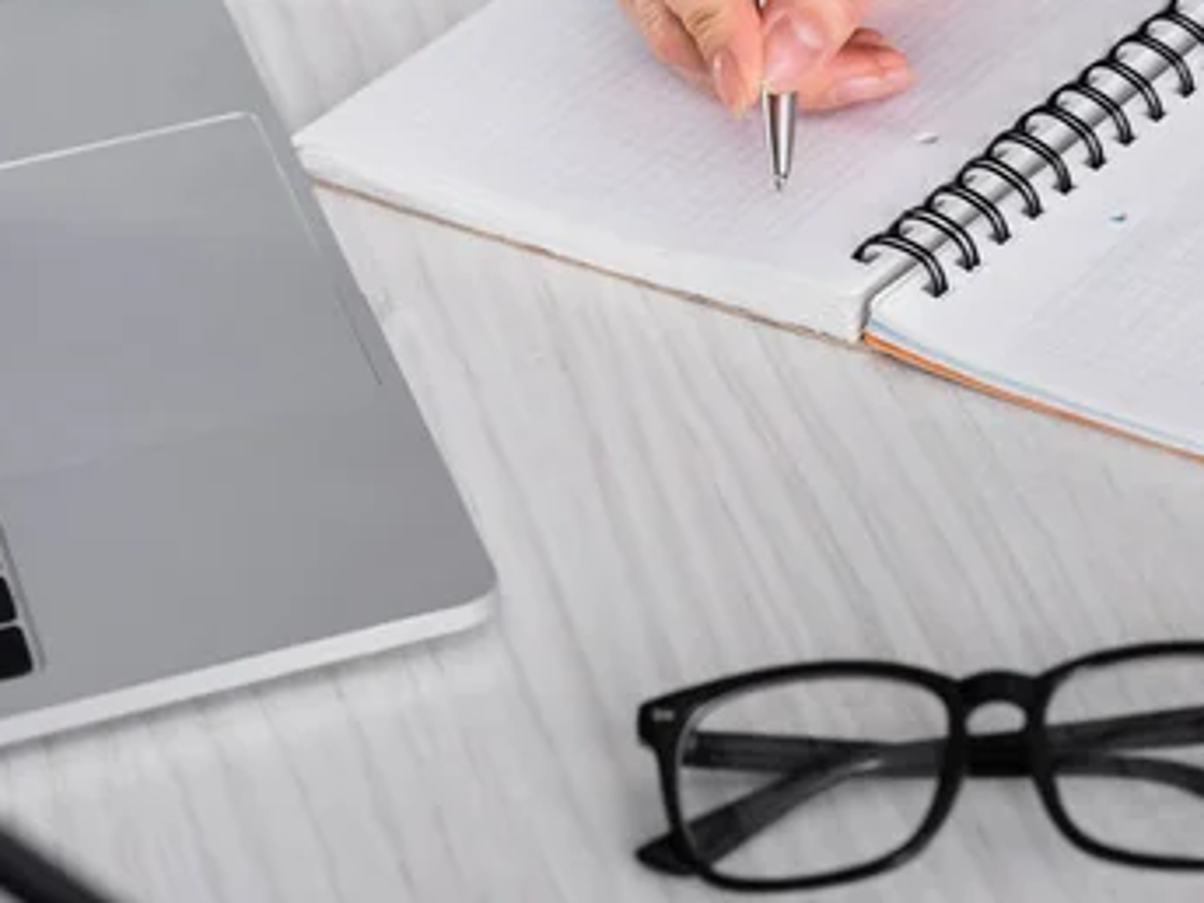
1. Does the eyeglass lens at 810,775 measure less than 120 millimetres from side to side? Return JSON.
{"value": true}
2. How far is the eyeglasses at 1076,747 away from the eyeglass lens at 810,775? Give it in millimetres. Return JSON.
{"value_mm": 51}
